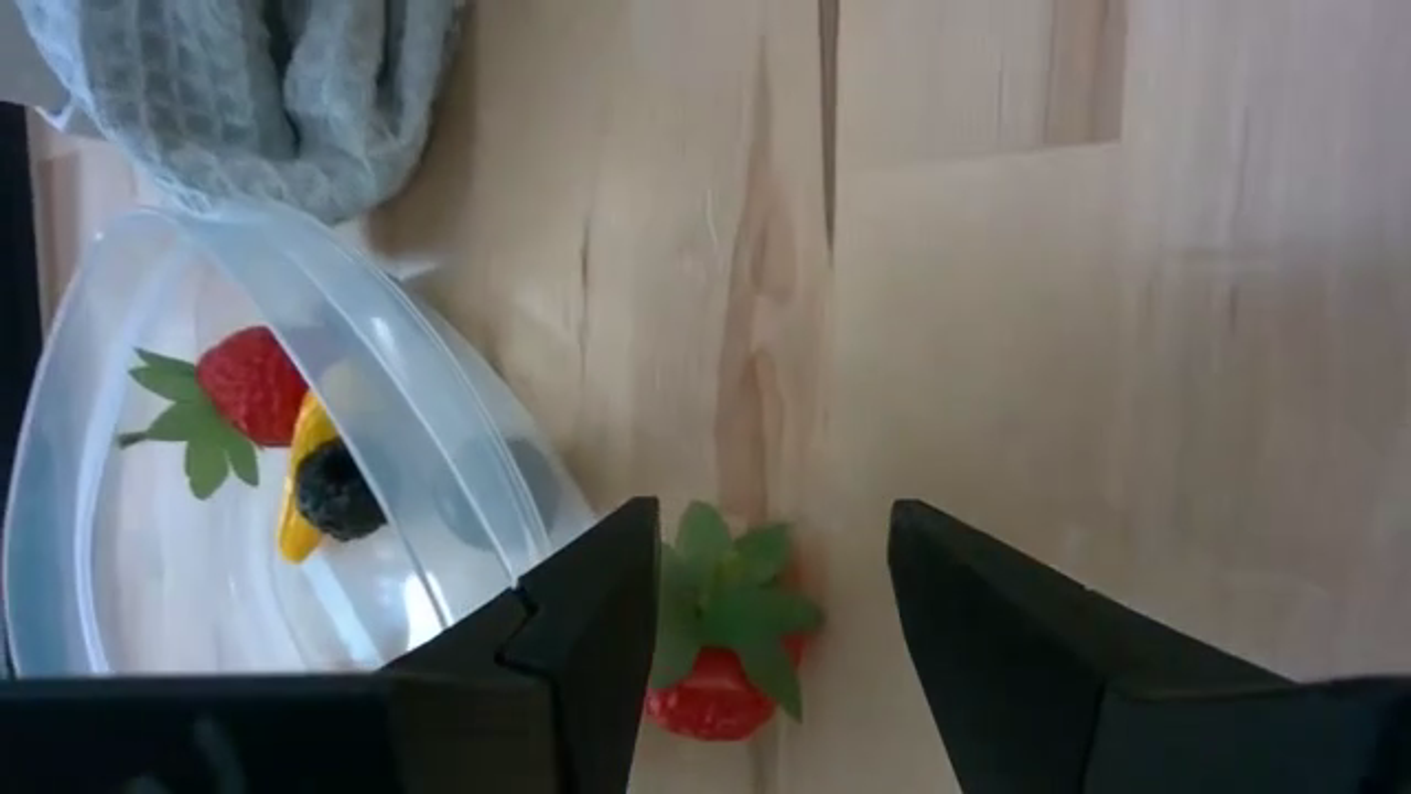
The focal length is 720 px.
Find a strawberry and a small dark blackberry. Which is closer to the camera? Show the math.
Strawberry: pixel (713, 695), depth ≈ 13.1 cm
Small dark blackberry: pixel (336, 499), depth ≈ 17.5 cm
Depths: 13.1 < 17.5
Closer to the camera: strawberry
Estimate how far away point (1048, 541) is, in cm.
12.7
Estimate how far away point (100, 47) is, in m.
0.135
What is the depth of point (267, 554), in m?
0.232
